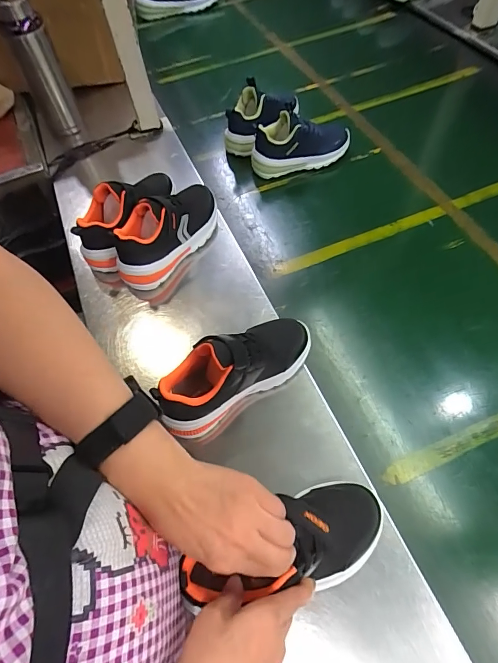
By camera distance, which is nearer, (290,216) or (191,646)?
(191,646)

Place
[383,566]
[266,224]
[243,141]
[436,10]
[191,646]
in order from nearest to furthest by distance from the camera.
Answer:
[191,646], [383,566], [266,224], [243,141], [436,10]

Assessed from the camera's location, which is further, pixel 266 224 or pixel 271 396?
pixel 266 224

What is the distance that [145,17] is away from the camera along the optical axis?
3.759ft

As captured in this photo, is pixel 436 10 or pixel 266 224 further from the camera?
pixel 436 10

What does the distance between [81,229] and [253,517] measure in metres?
0.456

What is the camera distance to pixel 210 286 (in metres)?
0.614

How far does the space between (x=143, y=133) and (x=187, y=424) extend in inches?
25.57

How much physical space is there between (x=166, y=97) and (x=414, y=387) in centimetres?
90.2

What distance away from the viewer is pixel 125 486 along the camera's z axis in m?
0.287

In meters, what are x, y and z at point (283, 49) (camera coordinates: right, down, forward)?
(0.096, -0.781, 1.069)

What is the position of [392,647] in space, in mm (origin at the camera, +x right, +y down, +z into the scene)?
(135, 298, 366)

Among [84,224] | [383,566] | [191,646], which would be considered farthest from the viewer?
[84,224]

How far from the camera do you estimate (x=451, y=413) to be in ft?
1.797

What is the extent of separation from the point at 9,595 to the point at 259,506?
0.551ft

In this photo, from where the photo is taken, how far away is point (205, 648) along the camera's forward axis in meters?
0.260

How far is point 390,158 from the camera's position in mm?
791

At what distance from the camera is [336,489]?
1.308 feet

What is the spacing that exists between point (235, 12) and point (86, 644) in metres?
1.527

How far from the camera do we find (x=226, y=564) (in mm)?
281

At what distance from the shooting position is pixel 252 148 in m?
0.800

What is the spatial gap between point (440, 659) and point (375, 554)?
0.315ft

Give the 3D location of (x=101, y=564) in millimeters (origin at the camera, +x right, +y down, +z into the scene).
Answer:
(-90, 141, 235)
